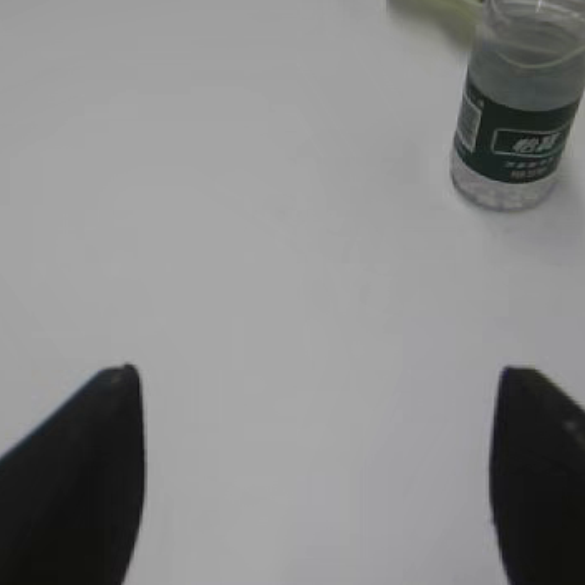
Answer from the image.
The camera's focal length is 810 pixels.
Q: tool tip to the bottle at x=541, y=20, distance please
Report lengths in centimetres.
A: 28.9 centimeters
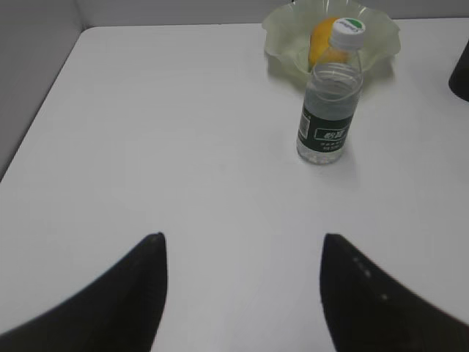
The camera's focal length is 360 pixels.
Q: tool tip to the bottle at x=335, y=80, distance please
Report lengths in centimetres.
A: 28.6 centimeters
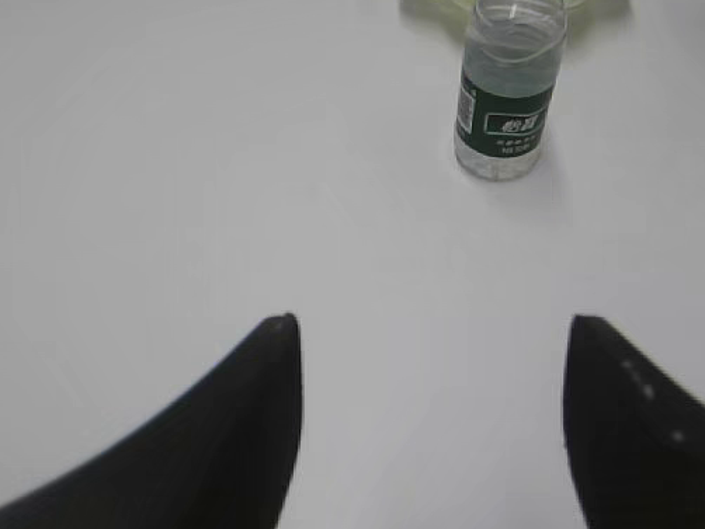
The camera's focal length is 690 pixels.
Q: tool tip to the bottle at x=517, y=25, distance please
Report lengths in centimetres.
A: 27.9 centimeters
